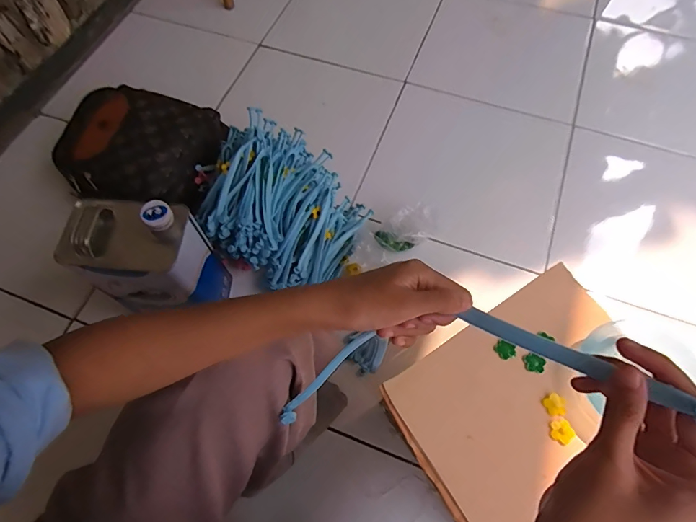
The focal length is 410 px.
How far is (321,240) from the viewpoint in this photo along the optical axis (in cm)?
72.0

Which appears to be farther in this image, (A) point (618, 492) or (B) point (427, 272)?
(B) point (427, 272)

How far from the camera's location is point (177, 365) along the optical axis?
29.3 cm

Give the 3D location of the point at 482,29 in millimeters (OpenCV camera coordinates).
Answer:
(341, -594, 1054)

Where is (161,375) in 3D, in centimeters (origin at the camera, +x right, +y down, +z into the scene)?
(-13.7, 8.4, 29.3)

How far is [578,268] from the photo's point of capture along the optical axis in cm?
75.7

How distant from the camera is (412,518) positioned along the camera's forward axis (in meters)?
0.599

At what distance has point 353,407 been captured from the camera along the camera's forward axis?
2.154 feet

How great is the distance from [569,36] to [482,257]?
67.9cm

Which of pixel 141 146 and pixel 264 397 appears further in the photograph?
pixel 141 146

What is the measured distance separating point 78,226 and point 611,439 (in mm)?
602

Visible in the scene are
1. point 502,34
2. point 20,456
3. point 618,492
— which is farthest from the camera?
point 502,34

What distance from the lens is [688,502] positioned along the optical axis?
0.654 ft

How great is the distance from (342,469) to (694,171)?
940 millimetres

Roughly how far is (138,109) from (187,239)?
0.323 m

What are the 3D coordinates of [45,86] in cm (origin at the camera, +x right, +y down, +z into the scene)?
(-69.6, -40.2, 90.7)

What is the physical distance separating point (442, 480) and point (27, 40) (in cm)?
113.1

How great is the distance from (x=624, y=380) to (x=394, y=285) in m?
0.138

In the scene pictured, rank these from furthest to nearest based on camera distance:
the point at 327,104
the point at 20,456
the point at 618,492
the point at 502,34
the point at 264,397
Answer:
1. the point at 502,34
2. the point at 327,104
3. the point at 264,397
4. the point at 20,456
5. the point at 618,492

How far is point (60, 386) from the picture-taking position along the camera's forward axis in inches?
10.17

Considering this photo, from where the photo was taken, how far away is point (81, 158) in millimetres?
706

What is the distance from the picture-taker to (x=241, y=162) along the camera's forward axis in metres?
0.669

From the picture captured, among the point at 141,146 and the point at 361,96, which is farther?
the point at 361,96
